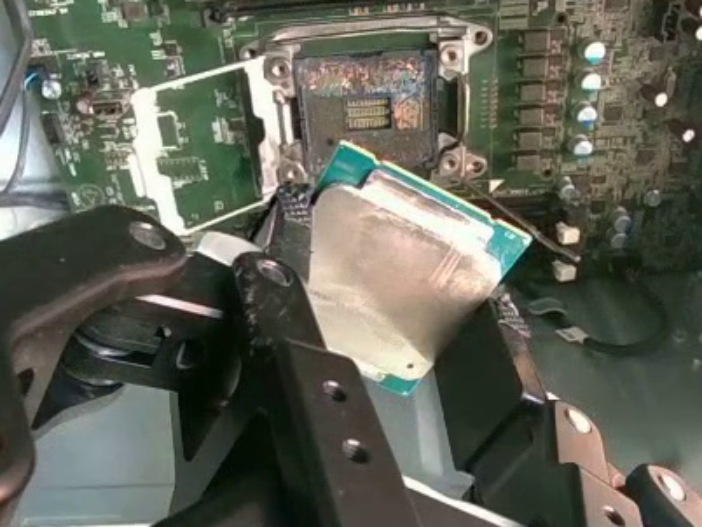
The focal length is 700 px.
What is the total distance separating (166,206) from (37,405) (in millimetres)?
196

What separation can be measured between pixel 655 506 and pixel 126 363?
0.083 metres

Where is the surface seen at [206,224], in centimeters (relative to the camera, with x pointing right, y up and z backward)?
(-6.8, 1.8, -32.9)

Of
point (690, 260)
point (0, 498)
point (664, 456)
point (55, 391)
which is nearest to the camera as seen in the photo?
point (0, 498)

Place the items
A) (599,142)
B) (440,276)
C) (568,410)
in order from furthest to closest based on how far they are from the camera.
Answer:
(599,142)
(440,276)
(568,410)

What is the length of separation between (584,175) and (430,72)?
0.086 m

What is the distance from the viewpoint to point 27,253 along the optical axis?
0.283ft

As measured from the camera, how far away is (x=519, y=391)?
123 millimetres

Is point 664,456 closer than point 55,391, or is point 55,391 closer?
point 55,391

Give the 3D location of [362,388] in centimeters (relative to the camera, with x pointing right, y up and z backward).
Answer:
(0.1, -1.6, -9.0)

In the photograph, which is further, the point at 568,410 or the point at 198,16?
the point at 198,16

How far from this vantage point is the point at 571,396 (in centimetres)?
28.1

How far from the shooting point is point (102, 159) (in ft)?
1.038

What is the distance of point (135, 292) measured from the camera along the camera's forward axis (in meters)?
0.098

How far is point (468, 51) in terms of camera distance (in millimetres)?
289

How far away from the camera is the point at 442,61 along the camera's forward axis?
0.940 ft

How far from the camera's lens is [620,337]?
0.308 metres

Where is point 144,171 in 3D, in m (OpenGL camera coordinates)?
(-0.078, 0.034, -0.265)

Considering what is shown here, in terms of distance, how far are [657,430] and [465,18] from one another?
0.583 ft

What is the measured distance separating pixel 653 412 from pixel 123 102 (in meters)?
0.250

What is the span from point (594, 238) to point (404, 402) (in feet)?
0.423

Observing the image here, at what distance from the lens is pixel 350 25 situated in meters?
0.285

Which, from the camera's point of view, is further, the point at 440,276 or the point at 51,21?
the point at 51,21
